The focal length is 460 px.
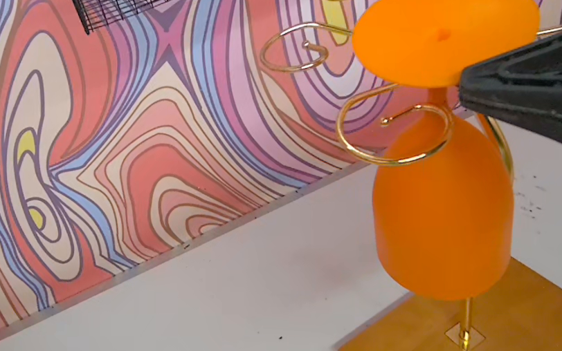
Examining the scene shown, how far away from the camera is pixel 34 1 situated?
1.563 ft

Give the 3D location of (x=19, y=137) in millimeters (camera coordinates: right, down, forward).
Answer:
(-331, -45, 532)

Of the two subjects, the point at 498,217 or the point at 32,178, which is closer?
the point at 498,217

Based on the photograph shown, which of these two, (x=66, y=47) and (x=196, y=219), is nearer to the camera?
(x=66, y=47)

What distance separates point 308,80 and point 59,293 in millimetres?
479

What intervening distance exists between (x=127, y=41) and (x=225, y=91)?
154mm

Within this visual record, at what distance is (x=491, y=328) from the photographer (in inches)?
20.39

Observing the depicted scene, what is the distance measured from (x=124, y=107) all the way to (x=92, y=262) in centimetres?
23.7

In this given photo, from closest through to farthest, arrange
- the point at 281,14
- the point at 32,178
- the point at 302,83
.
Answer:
the point at 32,178, the point at 281,14, the point at 302,83

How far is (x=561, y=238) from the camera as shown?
607 mm

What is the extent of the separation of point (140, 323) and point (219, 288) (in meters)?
0.115

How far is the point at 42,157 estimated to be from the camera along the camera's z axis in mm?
558

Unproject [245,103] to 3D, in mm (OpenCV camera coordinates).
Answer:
(-55, -97, 665)

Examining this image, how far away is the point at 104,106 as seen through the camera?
1.864 ft

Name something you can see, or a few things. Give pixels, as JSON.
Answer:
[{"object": "orange wine glass", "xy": [441, 206]}]

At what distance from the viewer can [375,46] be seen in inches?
9.37

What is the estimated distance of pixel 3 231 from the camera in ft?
1.885

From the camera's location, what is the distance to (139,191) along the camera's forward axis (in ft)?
2.123
